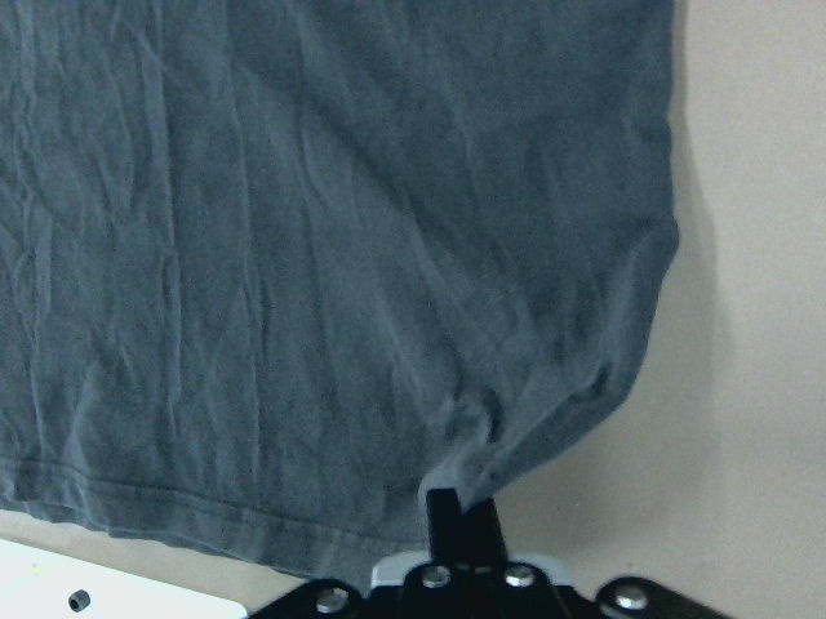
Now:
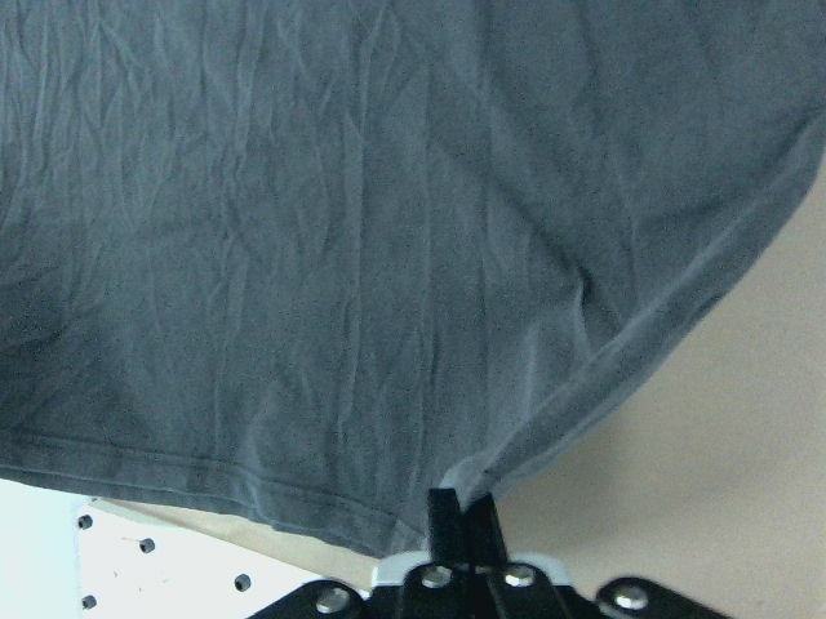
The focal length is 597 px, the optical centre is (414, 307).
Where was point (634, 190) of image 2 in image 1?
[462, 98]
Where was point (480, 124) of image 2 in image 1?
[288, 33]
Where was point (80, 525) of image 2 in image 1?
out of view
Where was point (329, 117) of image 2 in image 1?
[122, 41]
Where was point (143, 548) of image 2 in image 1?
out of view
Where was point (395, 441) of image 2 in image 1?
[231, 421]
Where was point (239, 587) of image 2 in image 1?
[74, 606]
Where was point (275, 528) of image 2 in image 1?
[111, 534]
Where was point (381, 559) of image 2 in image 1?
[230, 558]
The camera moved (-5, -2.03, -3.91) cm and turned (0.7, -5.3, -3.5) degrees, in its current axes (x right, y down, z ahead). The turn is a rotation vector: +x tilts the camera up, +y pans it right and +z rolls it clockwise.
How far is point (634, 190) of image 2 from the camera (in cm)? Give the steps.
Same point in image 1: (462, 98)
Lens distortion: small
With the camera's turn undone = (462, 98) rotated by (-0.7, 5.3, 3.5) degrees = (530, 109)
Disparity in x = 530 - 634 = -104 px
Pixels from centre = 530 - 414 = 116 px
Depth = (focal length * move right - pixels from centre * move ahead) / disparity = (597 * (-5) - 116 * (-3.91)) / (-104) = (-2985 - (-453.56)) / (-104) = -2531.44 / (-104) = 24.3 cm
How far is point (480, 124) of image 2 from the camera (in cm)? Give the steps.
Same point in image 1: (288, 33)
Lens distortion: small
With the camera's turn undone = (288, 33) rotated by (-0.7, 5.3, 3.5) degrees = (362, 40)
Disparity in x = 362 - 480 = -118 px
Pixels from centre = 362 - 414 = -52 px
Depth = (focal length * move right - pixels from centre * move ahead) / disparity = (597 * (-5) - (-52) * (-3.91)) / (-118) = (-2985 - 203.32) / (-118) = -3188.32 / (-118) = 27.0 cm
